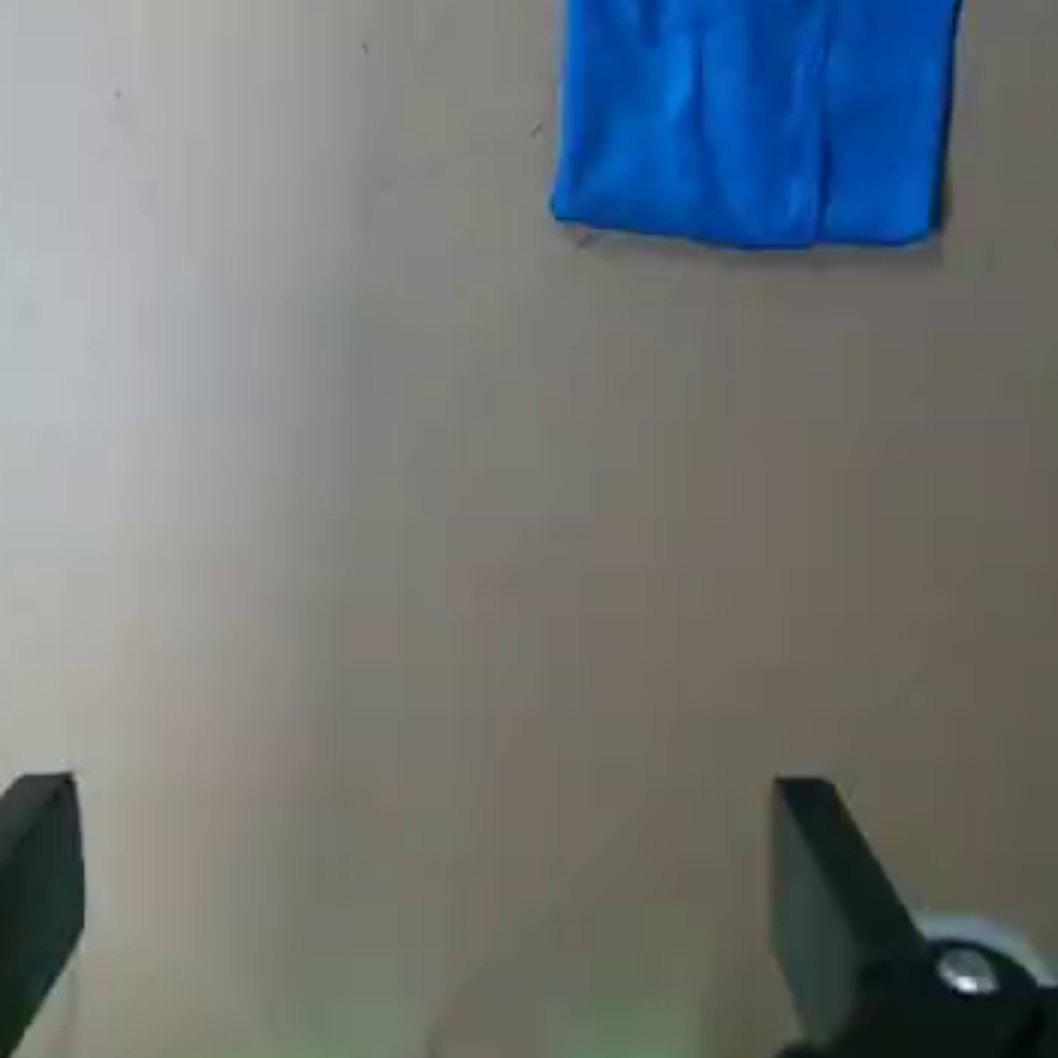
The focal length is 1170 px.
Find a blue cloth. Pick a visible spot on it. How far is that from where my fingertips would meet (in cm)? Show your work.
Where the fingertips would meet: pixel (434, 787), depth ≈ 15.6 cm
Blue cloth: pixel (758, 40), depth ≈ 50.4 cm
Ahead = object depth - fingertip depth = 50.4 - 15.6 = 34.8 cm
Right of the fingertips ≈ 12.1 cm
Down from the fingertips ≈ -20.1 cm
Distance = sqrt(ahead^2 + right^2 + down^2) = sqrt(34.8^2 + 12.1^2 + (-20.1)^2) = 42.0 cm
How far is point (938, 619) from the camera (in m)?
0.577
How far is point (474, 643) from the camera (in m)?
0.587
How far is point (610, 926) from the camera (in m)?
0.623
